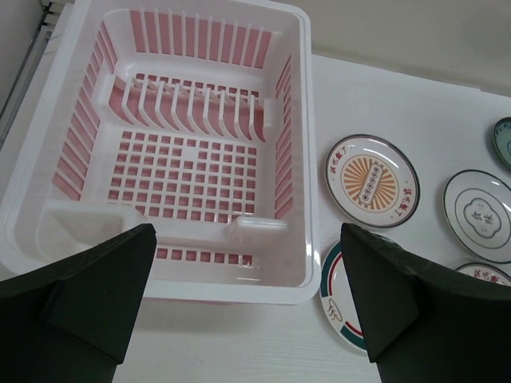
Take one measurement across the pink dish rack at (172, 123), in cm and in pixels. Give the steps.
Real span ≈ 31.6 cm
Edge pixels: (21, 152), (314, 152)
Span in the image = 314 - 21 = 293 px
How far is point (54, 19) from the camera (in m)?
0.578
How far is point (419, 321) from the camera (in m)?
0.078
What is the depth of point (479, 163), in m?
0.629
